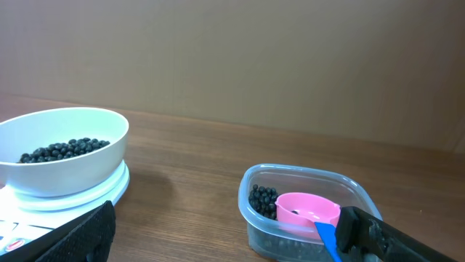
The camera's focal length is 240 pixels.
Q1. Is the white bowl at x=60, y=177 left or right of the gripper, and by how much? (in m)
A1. 0.192 m left.

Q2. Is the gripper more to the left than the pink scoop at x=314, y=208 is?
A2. Yes.

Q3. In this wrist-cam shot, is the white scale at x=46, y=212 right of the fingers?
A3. No.

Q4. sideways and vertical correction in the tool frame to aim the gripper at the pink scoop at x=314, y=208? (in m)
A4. 0.110 m right and 0.150 m down.

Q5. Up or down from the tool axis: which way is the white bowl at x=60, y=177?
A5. Down.

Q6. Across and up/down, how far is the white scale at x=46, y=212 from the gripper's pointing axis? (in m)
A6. 0.225 m left and 0.137 m down.

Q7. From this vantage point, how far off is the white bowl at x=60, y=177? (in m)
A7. 0.263 m.

